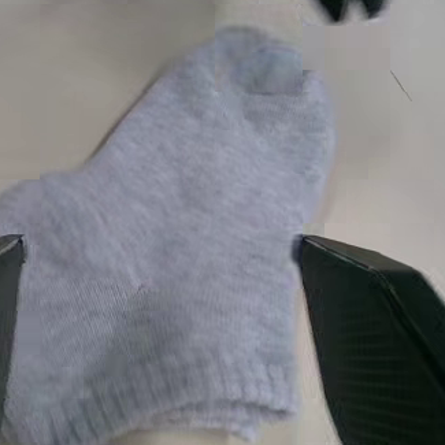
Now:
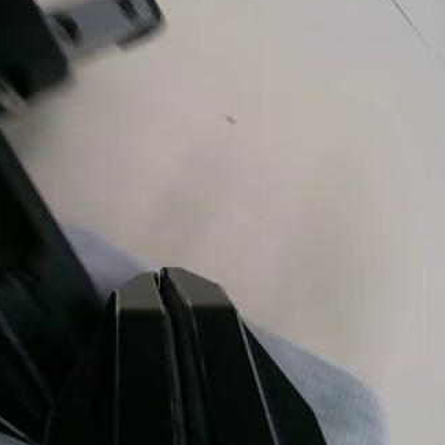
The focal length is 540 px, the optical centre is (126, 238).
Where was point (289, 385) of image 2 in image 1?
on the gripper
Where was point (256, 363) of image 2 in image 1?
on the gripper
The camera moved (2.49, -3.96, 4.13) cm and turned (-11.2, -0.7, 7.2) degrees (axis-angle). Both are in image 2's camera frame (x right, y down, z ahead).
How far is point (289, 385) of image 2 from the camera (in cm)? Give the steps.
Match in image 1: it moves with the camera, so can't triangulate
Estimated depth ~ 6.5 cm
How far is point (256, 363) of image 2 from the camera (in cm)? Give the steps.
Match in image 1: it moves with the camera, so can't triangulate
Estimated depth ~ 6.7 cm
